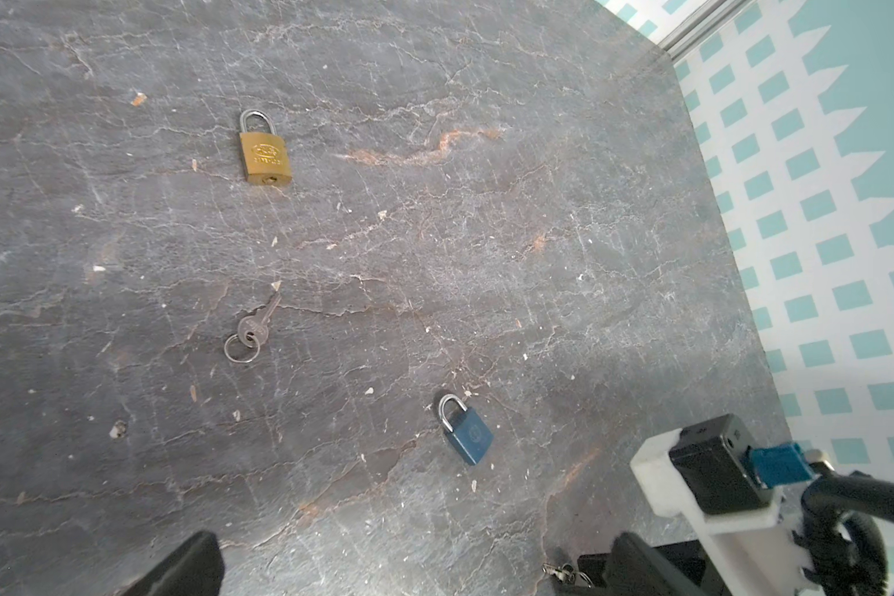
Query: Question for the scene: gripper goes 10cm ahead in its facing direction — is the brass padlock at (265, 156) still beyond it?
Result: yes
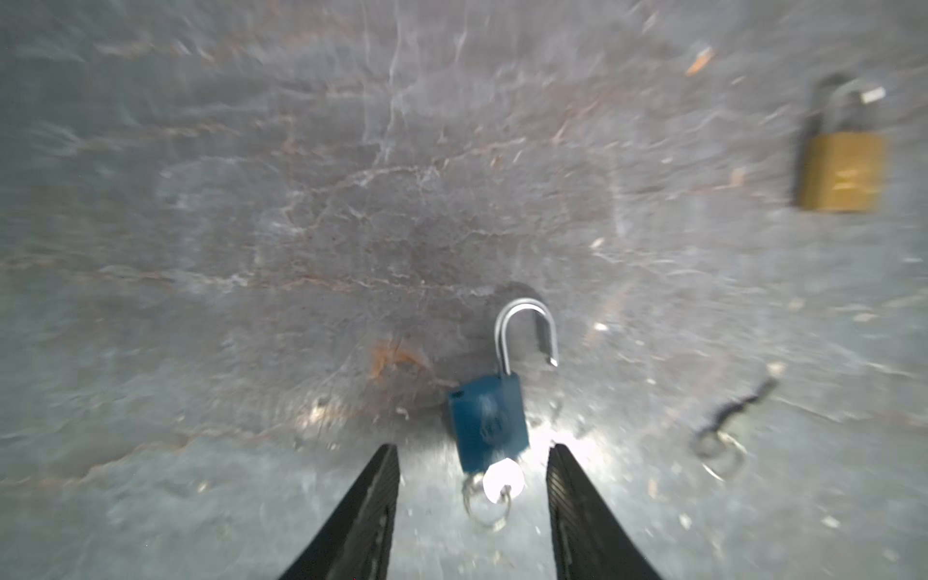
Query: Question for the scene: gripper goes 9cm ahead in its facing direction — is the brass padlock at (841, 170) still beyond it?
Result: no
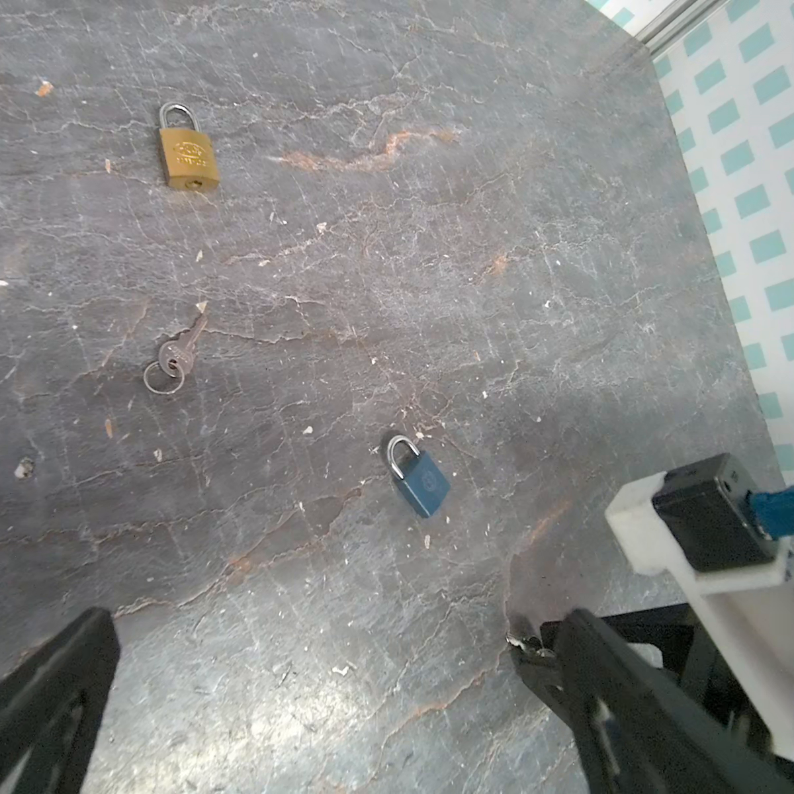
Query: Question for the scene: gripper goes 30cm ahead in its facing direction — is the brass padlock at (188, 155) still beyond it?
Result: no
